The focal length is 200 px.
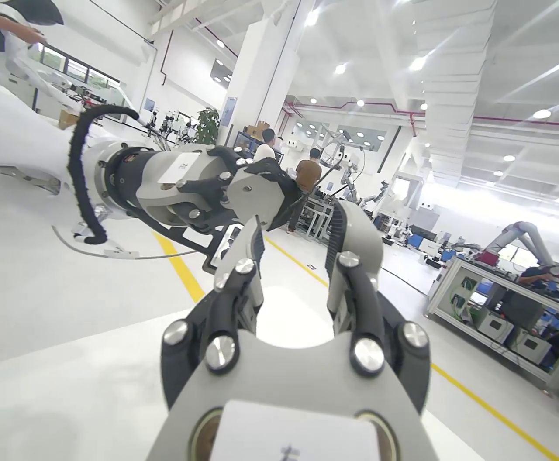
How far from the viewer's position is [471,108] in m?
3.850

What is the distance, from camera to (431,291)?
319.1 centimetres

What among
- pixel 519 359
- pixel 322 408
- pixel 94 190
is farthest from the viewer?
pixel 519 359

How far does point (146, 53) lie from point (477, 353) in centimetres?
925.2

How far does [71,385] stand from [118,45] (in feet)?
25.709

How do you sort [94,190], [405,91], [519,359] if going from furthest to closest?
[405,91] → [519,359] → [94,190]

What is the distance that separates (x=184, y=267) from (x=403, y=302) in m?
2.869

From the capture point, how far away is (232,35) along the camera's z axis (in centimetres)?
532.3

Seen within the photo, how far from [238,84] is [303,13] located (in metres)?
2.077

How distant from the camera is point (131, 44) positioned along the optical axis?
5141 mm

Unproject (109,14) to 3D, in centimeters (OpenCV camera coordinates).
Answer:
(-450.9, -486.1, 464.1)

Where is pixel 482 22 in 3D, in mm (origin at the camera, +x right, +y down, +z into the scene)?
(2587, -2694, 2676)

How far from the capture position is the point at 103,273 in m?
1.226

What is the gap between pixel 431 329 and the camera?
2.352m

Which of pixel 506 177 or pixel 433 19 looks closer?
pixel 433 19

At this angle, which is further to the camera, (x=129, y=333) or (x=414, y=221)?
(x=414, y=221)

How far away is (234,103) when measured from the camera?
470.8 cm

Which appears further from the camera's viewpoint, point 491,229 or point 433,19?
point 491,229

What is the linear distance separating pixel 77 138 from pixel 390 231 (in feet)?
23.423

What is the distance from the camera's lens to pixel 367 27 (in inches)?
154.22

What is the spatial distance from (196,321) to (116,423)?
31.4 cm

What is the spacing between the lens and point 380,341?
0.061 m

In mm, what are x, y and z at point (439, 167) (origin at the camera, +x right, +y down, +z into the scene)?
(4355, -1459, 5918)
